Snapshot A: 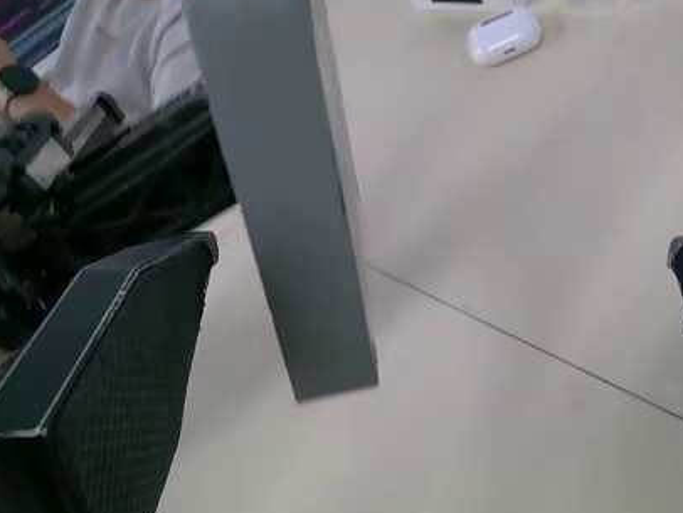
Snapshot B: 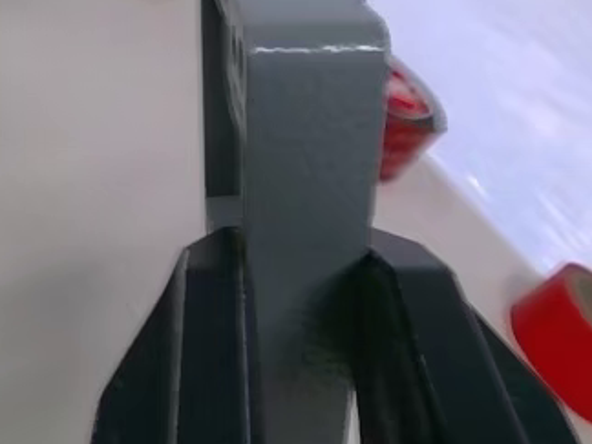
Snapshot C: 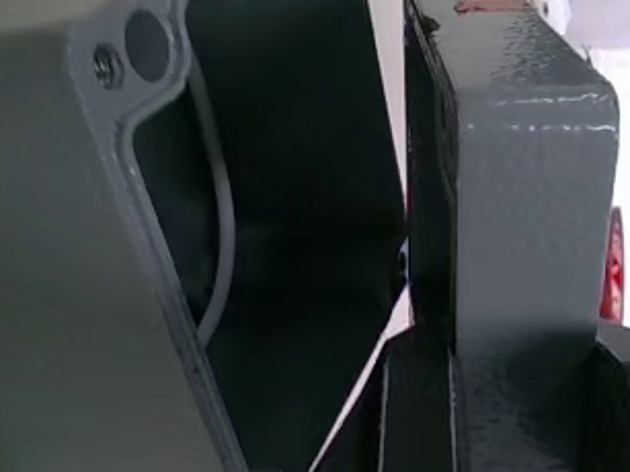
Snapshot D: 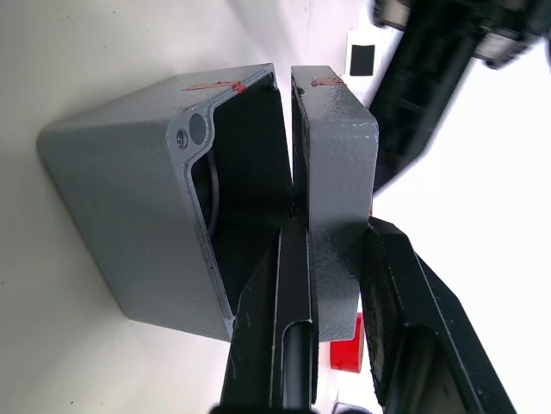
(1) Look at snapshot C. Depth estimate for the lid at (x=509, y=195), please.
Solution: 7.6 cm
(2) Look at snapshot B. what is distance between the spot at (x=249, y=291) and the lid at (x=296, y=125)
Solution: 1.9 cm
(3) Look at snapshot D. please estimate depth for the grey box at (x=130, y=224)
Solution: 8.8 cm
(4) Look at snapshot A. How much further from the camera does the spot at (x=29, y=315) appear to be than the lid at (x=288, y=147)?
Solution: 6.8 cm
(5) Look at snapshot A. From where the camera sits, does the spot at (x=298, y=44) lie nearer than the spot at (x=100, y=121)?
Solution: Yep
